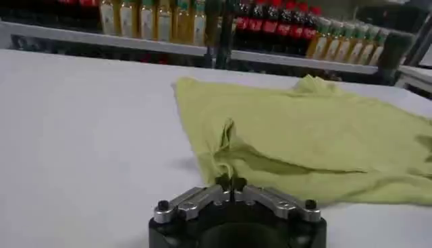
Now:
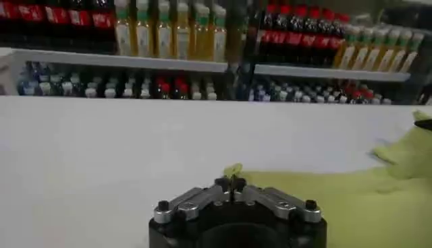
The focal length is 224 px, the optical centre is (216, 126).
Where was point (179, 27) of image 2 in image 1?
[161, 10]
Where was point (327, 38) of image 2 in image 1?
[300, 29]
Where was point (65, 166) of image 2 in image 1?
[40, 95]
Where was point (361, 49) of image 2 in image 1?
[333, 41]
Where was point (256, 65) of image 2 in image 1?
[233, 51]
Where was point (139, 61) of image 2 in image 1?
[122, 41]
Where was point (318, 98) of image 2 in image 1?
hidden
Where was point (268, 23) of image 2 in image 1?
[246, 12]
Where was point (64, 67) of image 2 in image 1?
[50, 45]
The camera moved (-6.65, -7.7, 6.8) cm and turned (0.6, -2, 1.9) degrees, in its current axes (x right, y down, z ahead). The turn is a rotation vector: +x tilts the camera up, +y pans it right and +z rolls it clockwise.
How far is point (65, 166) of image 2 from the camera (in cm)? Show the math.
Same point in image 1: (40, 95)
Lens distortion: small
With the camera's turn undone = (40, 95) rotated by (-0.6, 2, -1.9) degrees = (52, 104)
Shift in y = 104 − 166 = -62 px
Pixels from centre = 104 − 126 = -22 px
Depth = (focal length × move down − pixels from centre × move ahead) / shift = (224 × (-7.7) − (-22) × 6.8) / (-62) = (-1724.8 − (-149.6)) / (-62) = -1575.2 / (-62) = 25.4 cm
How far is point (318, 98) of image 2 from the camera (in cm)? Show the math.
Same point in image 1: hidden, so can't triangulate
Estimated depth ≈ 113.2 cm
